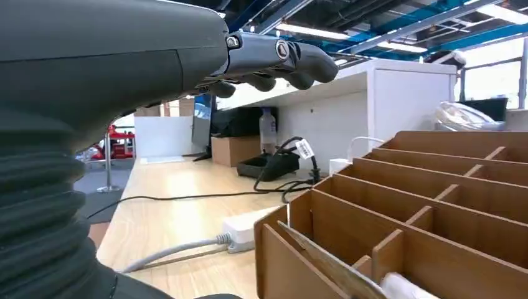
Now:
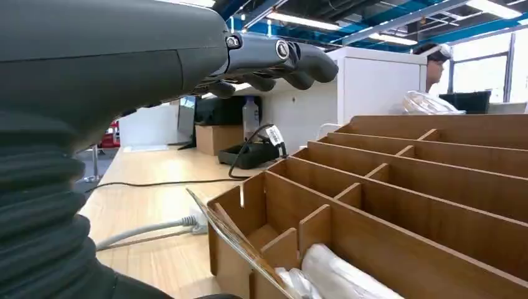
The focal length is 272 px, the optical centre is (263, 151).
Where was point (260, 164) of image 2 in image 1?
[281, 177]
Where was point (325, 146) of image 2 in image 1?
[376, 163]
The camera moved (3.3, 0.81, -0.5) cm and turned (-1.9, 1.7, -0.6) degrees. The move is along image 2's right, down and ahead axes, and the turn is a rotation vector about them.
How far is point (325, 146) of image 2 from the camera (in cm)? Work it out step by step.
In image 1: (376, 163)
Lens distortion: small
Corrected for the turn = (376, 163) rotated by (1.9, -1.7, 0.6) degrees = (366, 155)
Disparity in x = 366 - 325 = 41 px
Pixels from centre = 366 - 263 = 103 px
Depth = (focal length * move right - pixels from centre * move ahead) / disparity = (272 * 3.3 - 103 * (-0.5)) / 41 = (897.6 - (-51.5)) / 41 = 949.1 / 41 = 23.1 cm
